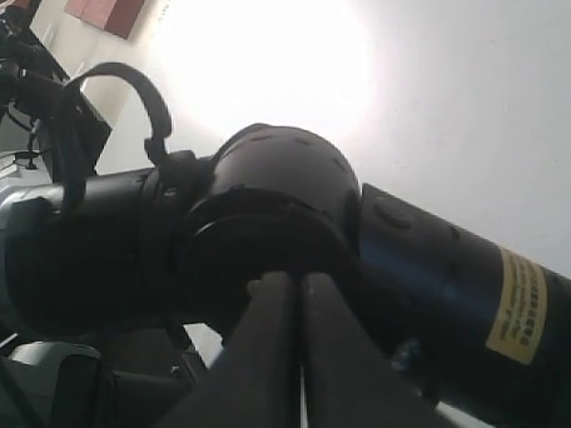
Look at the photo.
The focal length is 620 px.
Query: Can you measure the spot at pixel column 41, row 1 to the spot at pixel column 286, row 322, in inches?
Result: That's roughly 94.1 in.
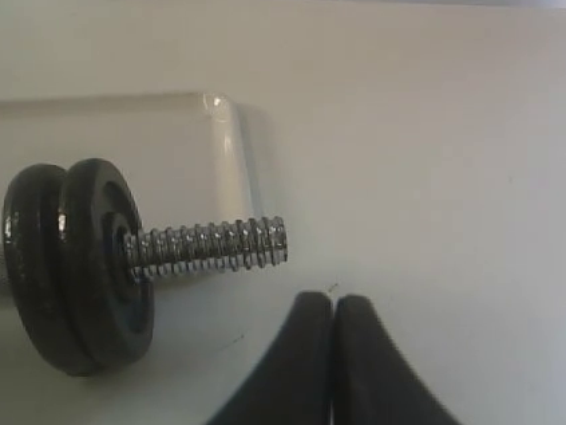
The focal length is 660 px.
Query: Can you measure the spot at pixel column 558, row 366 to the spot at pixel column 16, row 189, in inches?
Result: That's roughly 10.2 in.
